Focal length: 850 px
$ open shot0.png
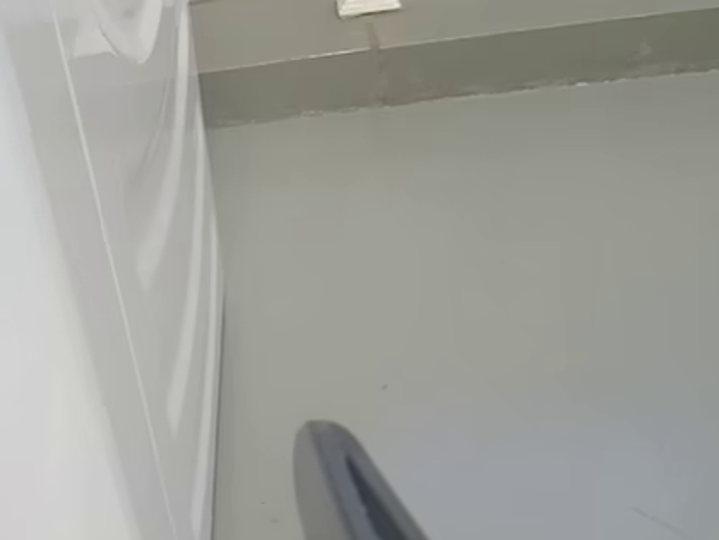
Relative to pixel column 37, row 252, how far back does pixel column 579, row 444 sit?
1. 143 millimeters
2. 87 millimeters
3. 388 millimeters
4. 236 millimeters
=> 3.
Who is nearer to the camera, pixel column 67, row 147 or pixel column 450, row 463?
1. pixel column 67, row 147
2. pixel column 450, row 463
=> 1.
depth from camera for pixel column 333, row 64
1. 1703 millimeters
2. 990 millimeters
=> 2.
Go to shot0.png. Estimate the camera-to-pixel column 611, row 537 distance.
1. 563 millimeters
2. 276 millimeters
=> 1.
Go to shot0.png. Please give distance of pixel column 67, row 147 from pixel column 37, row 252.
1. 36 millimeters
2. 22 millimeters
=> 1.
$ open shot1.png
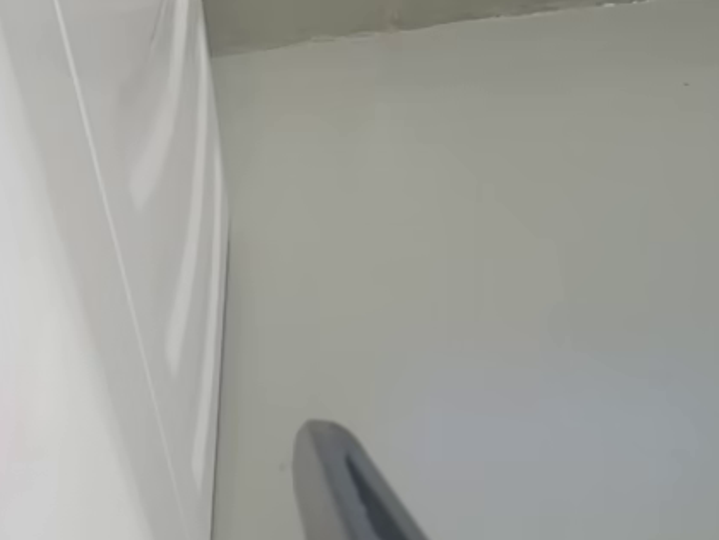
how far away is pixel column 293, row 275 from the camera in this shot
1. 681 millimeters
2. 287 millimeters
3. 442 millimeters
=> 1.
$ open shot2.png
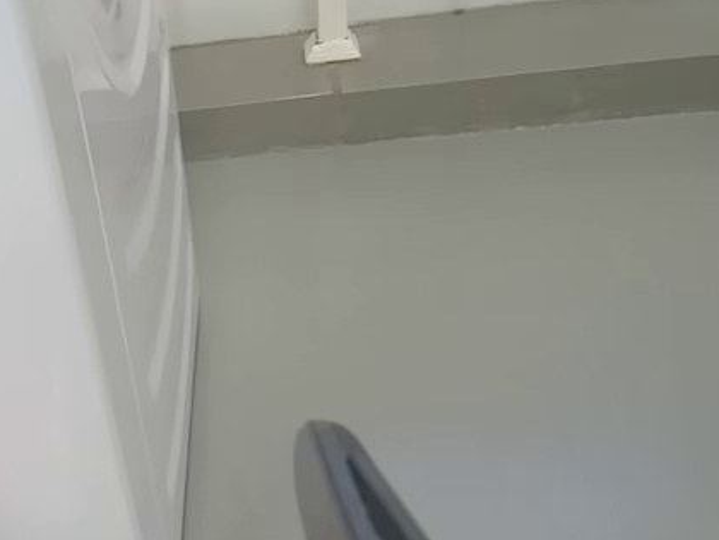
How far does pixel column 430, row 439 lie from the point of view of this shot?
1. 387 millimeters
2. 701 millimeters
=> 2.
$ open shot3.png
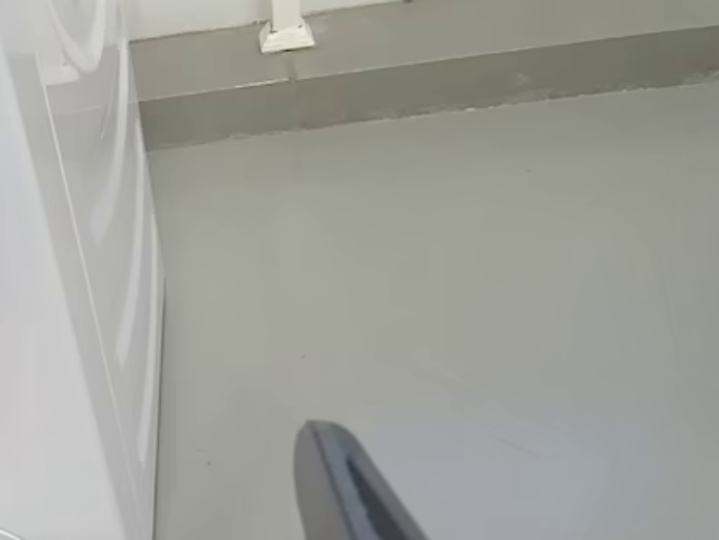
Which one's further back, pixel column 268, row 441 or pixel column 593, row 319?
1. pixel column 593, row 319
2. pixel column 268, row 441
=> 1.
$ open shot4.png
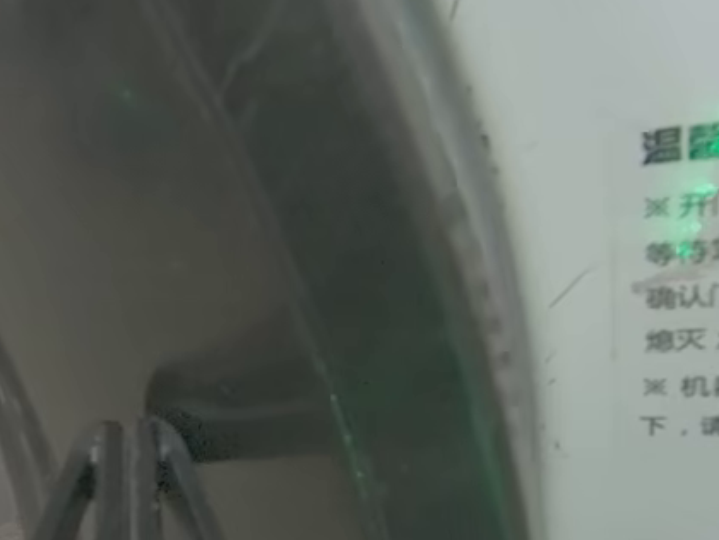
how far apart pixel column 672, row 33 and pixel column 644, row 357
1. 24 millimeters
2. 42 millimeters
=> 2.
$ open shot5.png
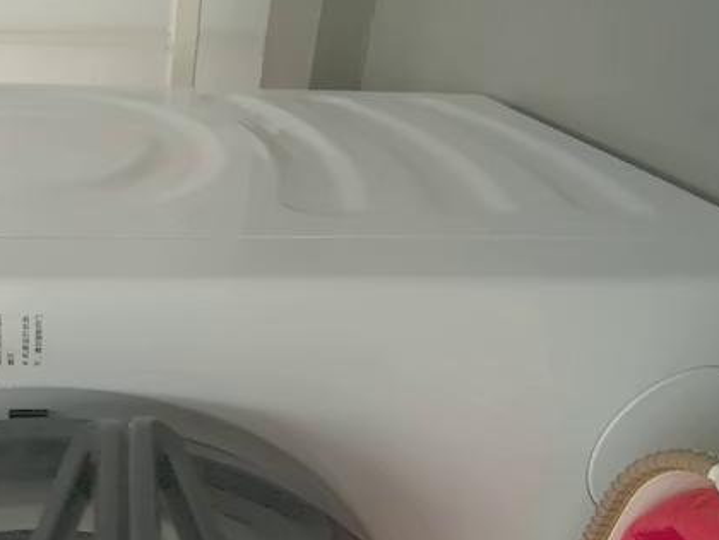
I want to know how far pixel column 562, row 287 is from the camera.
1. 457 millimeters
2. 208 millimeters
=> 1.
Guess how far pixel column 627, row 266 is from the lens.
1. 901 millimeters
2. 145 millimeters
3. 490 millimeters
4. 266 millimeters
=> 3.
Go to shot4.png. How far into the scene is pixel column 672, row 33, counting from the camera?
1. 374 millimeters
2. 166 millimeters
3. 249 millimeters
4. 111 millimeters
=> 4.
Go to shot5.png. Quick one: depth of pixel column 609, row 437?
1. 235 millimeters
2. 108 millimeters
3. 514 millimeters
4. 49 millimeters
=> 3.
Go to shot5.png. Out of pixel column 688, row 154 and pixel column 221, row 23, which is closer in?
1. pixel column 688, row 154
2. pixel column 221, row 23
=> 1.
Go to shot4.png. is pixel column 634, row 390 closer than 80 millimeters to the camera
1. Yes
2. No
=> 2.
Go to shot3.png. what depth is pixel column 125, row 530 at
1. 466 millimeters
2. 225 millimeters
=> 1.
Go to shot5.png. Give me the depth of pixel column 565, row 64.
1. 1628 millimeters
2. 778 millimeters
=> 2.
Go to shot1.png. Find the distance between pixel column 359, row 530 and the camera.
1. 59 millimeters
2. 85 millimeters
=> 2.
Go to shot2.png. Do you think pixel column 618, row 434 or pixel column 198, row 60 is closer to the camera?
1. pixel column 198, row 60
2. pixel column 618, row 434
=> 2.
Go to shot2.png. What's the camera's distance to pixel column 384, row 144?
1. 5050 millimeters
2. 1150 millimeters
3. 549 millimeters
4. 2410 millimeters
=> 2.
